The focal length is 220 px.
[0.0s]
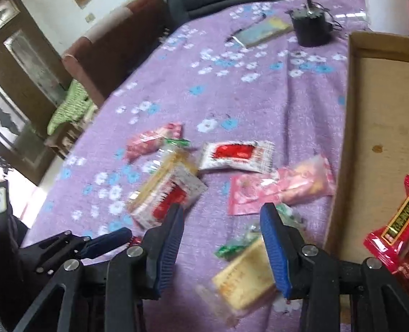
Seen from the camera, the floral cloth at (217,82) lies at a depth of 32.6 centimetres.
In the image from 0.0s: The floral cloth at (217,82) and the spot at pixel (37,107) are 321.4 centimetres apart.
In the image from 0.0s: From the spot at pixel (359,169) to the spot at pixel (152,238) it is 16.8 centimetres.
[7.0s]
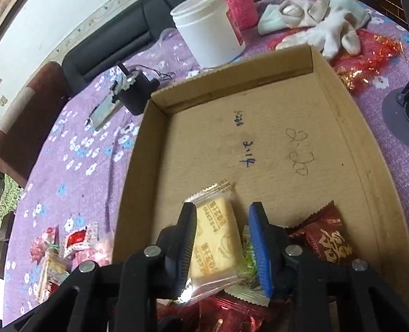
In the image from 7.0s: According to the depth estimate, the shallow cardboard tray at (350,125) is 14.7 centimetres from the camera.
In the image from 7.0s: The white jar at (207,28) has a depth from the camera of 26.4 centimetres.
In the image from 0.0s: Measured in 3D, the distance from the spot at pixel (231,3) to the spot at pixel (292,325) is 155.6 centimetres.
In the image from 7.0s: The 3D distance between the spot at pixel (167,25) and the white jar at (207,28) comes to 108.3 centimetres.
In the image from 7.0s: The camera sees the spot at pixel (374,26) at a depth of 19.6 centimetres.
